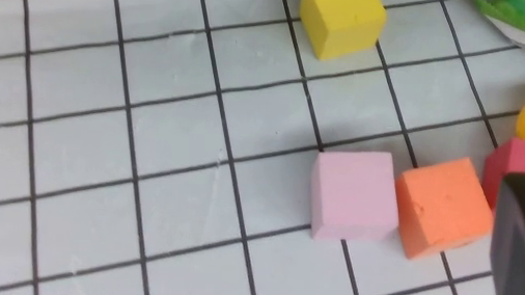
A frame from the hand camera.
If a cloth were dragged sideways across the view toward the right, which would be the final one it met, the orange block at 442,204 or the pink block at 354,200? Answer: the orange block
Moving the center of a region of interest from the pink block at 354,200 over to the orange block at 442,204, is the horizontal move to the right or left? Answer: right
